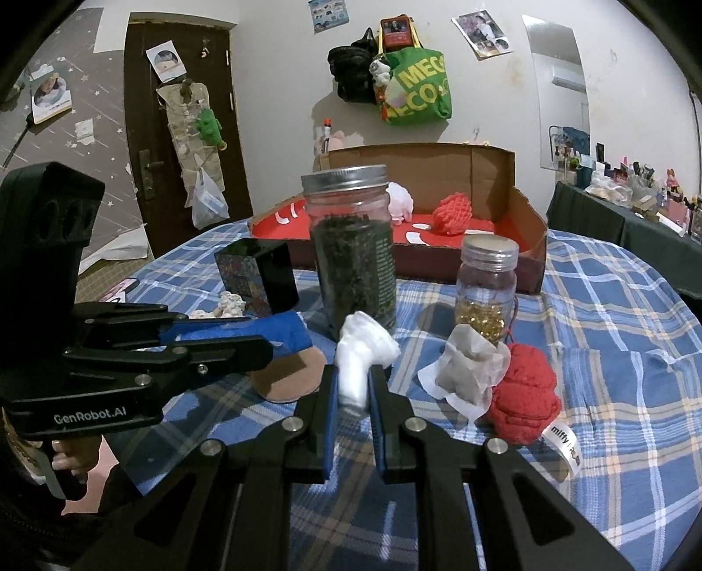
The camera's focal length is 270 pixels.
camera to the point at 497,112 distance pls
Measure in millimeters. 881 mm.
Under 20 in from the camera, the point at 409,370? Yes.
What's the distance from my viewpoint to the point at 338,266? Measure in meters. 0.171 m.
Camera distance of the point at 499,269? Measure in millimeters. 149 mm.
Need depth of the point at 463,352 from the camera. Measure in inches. 6.4 in.
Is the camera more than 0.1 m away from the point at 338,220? Yes.
